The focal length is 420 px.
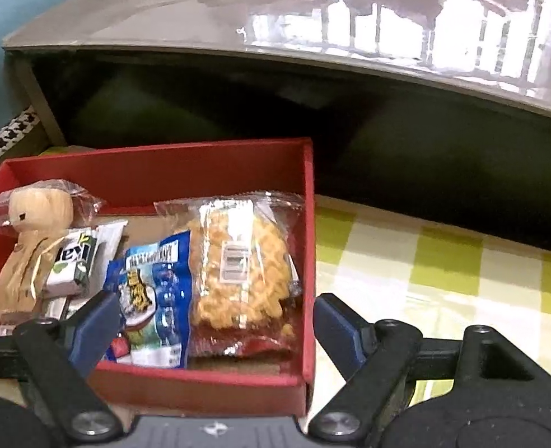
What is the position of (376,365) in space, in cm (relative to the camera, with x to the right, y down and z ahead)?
(2.1, 2.8, 7.9)

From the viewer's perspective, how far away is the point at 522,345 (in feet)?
0.837

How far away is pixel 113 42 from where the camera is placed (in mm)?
294

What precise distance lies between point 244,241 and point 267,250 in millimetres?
16

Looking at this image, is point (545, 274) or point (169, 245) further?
point (545, 274)

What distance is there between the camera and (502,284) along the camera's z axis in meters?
0.286

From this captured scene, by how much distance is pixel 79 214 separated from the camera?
0.336m

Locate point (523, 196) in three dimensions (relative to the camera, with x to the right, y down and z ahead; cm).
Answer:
(19.0, -1.8, 27.6)

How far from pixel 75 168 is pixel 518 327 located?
15.04 inches

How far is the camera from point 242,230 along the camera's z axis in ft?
0.848

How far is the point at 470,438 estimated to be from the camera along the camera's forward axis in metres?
0.053

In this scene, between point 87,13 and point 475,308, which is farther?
point 87,13

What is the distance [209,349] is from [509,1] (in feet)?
1.386

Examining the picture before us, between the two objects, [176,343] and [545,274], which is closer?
[176,343]

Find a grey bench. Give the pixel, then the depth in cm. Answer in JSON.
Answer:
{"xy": [323, 3], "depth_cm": 31.7}

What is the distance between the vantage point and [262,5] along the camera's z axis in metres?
0.321

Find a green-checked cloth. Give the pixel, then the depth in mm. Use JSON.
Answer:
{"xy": [462, 261], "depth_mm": 303}

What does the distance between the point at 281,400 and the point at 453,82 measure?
0.680 feet

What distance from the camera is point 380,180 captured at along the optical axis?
32.3 centimetres
